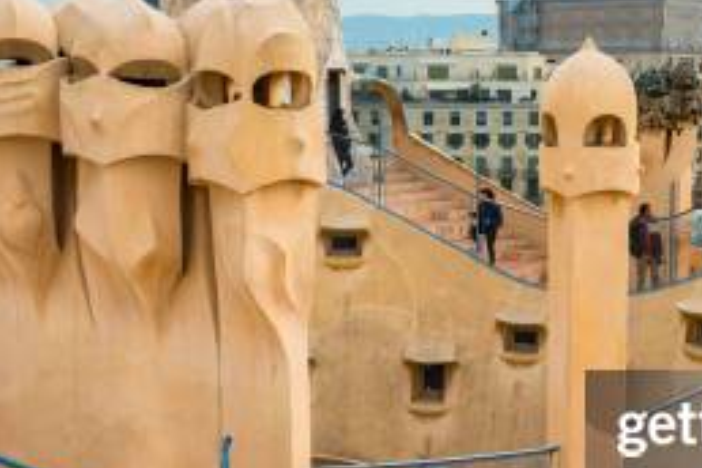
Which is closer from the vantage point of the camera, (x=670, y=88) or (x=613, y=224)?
(x=613, y=224)

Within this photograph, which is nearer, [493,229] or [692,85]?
[493,229]

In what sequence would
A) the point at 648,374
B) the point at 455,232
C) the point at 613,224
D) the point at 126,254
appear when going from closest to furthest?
the point at 126,254
the point at 613,224
the point at 648,374
the point at 455,232

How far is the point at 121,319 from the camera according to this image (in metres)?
10.3

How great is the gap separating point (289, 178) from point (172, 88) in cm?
117

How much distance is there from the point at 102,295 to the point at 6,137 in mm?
1491

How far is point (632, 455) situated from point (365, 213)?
25.2 ft

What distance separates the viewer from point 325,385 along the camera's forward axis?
21.4 metres

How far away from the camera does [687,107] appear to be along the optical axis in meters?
25.1

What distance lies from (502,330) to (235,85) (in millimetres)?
11556

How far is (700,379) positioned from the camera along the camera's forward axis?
61.0 ft

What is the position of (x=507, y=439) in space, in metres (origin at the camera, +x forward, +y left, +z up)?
(20.35, -2.60, -3.41)

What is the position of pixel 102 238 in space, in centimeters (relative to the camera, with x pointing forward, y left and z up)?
(1000, 197, -4)

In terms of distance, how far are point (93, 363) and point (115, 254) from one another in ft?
3.51

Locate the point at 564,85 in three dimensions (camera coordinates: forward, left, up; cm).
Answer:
(1295, -225, 156)

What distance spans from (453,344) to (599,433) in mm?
7636

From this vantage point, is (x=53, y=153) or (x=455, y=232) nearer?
(x=53, y=153)

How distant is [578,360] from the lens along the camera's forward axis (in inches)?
506

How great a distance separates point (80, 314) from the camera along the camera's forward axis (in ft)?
34.4

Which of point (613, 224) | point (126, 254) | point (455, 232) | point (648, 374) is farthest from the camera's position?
point (455, 232)

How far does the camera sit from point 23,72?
10.2 metres

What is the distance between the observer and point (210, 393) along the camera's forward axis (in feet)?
33.1

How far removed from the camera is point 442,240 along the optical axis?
68.5ft
